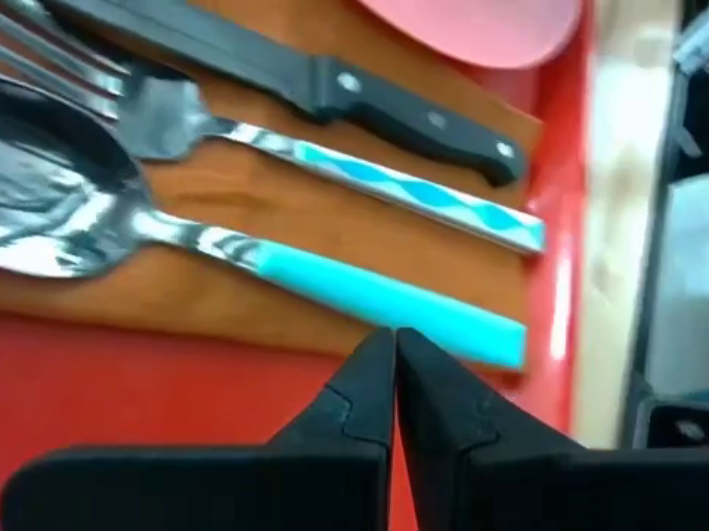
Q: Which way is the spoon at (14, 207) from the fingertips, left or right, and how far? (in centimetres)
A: left 8.3
